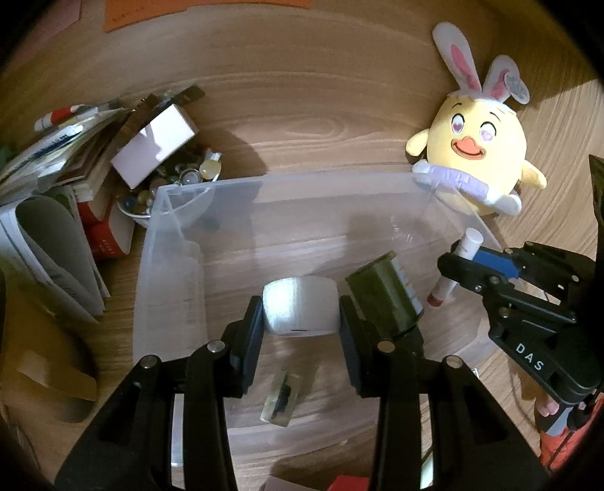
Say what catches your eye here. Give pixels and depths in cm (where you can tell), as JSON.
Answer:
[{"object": "wooden table", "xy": [302, 113], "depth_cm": 24.1}, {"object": "clear plastic bin", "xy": [287, 180]}, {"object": "green jar", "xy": [381, 298], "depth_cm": 13.9}, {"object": "cluttered books", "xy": [56, 188]}, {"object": "plush chick", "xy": [479, 151], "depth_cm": 20.3}]

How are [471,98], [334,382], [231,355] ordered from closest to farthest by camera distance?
[231,355] < [334,382] < [471,98]

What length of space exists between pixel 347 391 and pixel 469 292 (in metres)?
0.170

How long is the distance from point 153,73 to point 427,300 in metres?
0.337

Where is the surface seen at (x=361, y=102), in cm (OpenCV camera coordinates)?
(7.5, -18.0, 24.8)

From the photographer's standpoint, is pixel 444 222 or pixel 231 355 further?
pixel 444 222

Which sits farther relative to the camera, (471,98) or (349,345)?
(471,98)

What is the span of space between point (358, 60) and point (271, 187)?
0.650ft

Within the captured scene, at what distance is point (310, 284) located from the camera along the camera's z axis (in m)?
0.103

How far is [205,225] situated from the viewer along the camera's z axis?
0.565 ft

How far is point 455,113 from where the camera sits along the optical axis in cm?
21.9

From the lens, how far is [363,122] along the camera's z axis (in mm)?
273

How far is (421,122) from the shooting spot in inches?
11.53

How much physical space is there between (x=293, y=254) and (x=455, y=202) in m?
0.167

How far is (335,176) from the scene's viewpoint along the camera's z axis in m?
0.168

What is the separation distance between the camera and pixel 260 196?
6.52 inches

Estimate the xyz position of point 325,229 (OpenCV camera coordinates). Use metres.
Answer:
(0.022, -0.014, 0.216)

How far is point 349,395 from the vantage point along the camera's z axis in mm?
138
